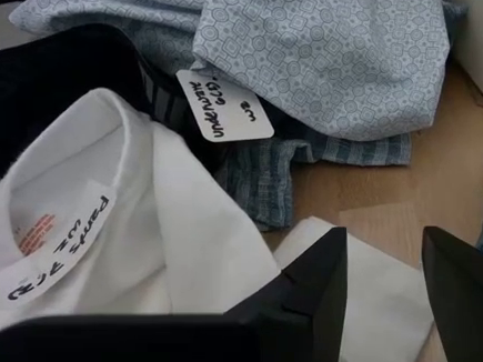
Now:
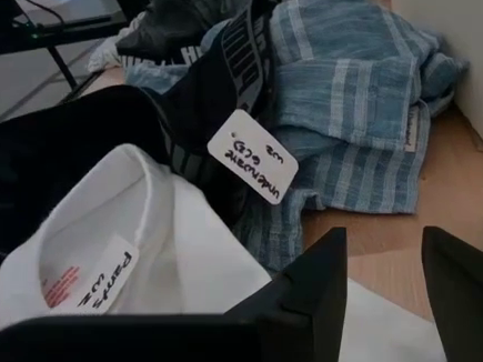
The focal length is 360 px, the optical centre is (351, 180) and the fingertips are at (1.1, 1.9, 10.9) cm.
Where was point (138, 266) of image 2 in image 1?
[116, 210]
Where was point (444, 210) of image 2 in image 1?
[439, 162]
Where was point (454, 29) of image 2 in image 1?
out of view
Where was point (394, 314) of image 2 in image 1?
[387, 265]
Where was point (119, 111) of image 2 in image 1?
[94, 52]
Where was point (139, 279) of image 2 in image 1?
[117, 222]
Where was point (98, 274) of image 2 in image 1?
[74, 221]
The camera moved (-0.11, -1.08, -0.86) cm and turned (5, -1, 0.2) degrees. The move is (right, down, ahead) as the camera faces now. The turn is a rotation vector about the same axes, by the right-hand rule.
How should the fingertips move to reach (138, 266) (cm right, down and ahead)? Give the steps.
In image 1: (116, 210)
Lens distortion: small
Corrected for the turn = (116, 210) rotated by (-5, 1, -0.2) degrees = (122, 242)
Disparity in y = 242 - 266 = -24 px
Pixels from centre = 242 - 180 = 62 px
Depth = (focal length · move down - pixels from centre · move ahead) / disparity = (360 · (-1.08) - 62 · (-0.86)) / (-24) = (-388.8 - (-53.32)) / (-24) = -335.48 / (-24) = 14.0 cm
Right of the camera = (x - centre x) · depth / focal length = (138 - 351) · 14.0 / 360 = -8.3 cm
Down from the camera = (y - centre y) · depth / focal length = (266 - 180) · 14.0 / 360 = 3.3 cm
Offset = (right, down, depth) - fingertips = (-8.3, 3.3, 14.0) - (1.1, 1.9, 10.9) = (-9.4, 1.4, 3.1) cm
Between the fingers? no
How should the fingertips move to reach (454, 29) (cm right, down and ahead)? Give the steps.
In image 1: out of view, so can't triangulate
Depth ≈ 26.7 cm
Right of the camera = (x - centre x) · depth / focal length = (454 - 351) · 26.7 / 360 = 7.6 cm
Down from the camera = (y - centre y) · depth / focal length = (29 - 180) · 26.7 / 360 = -11.2 cm
Offset = (right, down, depth) - fingertips = (7.6, -11.2, 26.7) - (1.1, 1.9, 10.9) = (6.5, -13.1, 15.8) cm
Between the fingers? no
